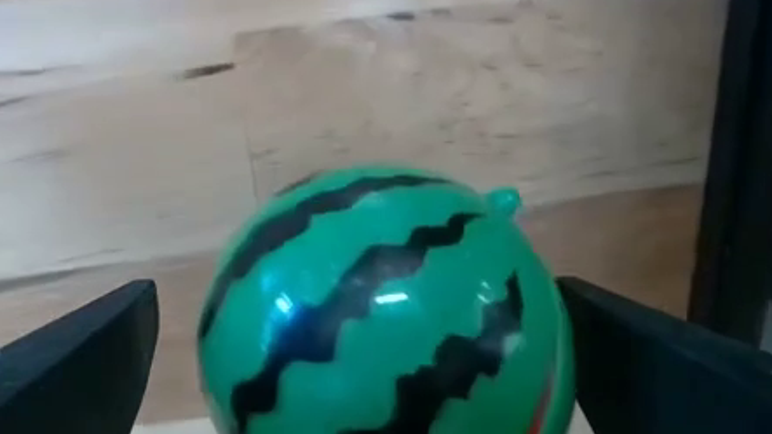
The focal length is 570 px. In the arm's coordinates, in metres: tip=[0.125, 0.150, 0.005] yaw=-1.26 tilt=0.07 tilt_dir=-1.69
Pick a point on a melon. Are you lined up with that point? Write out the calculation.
Melon: pixel (382, 347)
Spot straight below the gripper: (363, 302)
Gap right in the picture ≈ -0.003 m
Gap up in the picture ≈ 0.015 m (as if seen from straight overhead; perspective puts the point's pixel below the landing spot)
Picture right, in the arm's axes = (cos(yaw), sin(yaw)) = (cos(-1.26), sin(-1.26)) = (0.306, -0.952)
Picture up, in the arm's axes = (-sin(yaw), cos(yaw)) = (0.952, 0.306)
Move = gap right · picture right + gap up · picture up = -0.003 · (0.306, -0.952) + 0.015 · (0.952, 0.306) = (0.013, 0.007) m
Goal = tip + move = (0.125, 0.150) + (0.013, 0.007) = (0.138, 0.157) m
Length of the move = √(0.013² + 0.007²) = 0.015 m
Lined up (within 0.02 m)? 0.015 < 0.02, so yes
